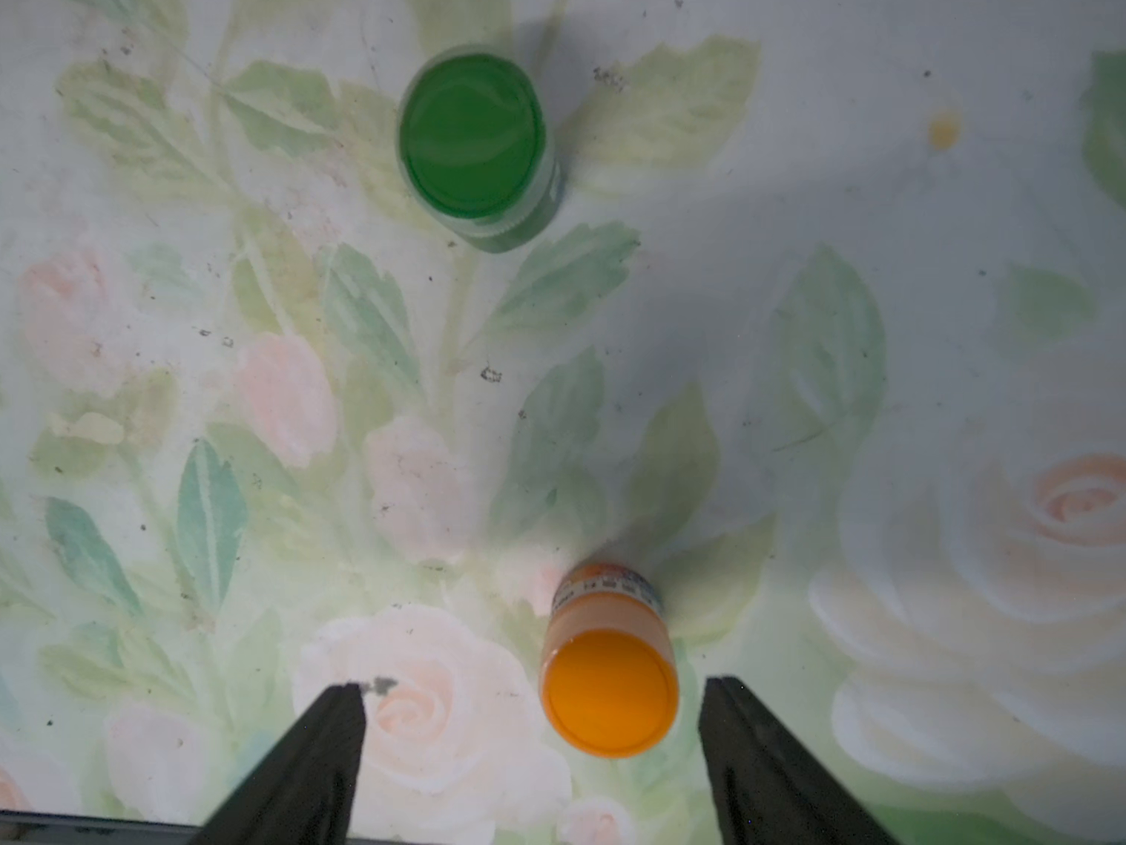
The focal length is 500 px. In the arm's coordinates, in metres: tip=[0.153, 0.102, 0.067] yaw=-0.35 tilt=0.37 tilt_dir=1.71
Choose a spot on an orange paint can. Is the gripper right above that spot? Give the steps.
Orange paint can: pixel (608, 654)
Where the gripper would land: (553, 580)
Error right in the image ≈ 0.016 m
Error up in the image ≈ -0.003 m
Image right, in the arm's axes = (cos(yaw), sin(yaw)) = (cos(-0.35), sin(-0.35)) = (0.939, -0.343)
Image up, in the arm's axes = (-sin(yaw), cos(yaw)) = (0.343, 0.939)
Move = error right * image right + error up * image up = 0.016 * (0.939, -0.343) + (-0.003) * (0.343, 0.939) = (0.014, -0.008) m
Target = tip + move = (0.153, 0.102) + (0.014, -0.008) = (0.167, 0.094) m
Length of the move = sqrt(0.014^2 + (-0.008)^2) = 0.016 m
Lined up (within 0.02 m)? 0.016 < 0.02, so yes
